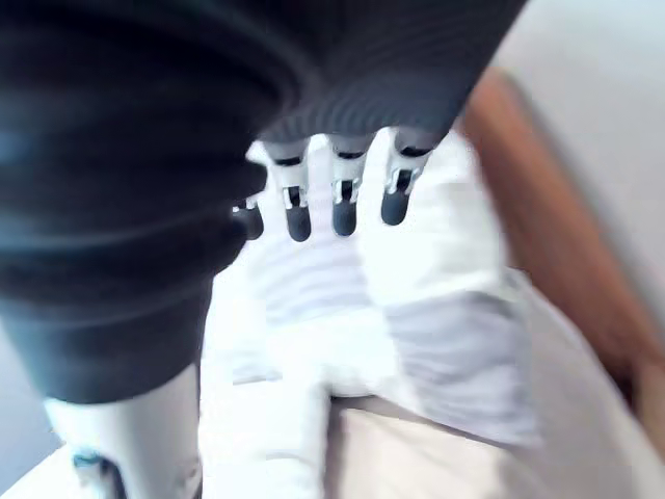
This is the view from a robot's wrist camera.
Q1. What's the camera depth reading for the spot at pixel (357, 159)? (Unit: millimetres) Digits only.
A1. 145

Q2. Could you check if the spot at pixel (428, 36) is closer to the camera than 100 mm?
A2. yes

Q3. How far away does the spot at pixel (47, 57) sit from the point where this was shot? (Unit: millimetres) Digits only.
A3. 41

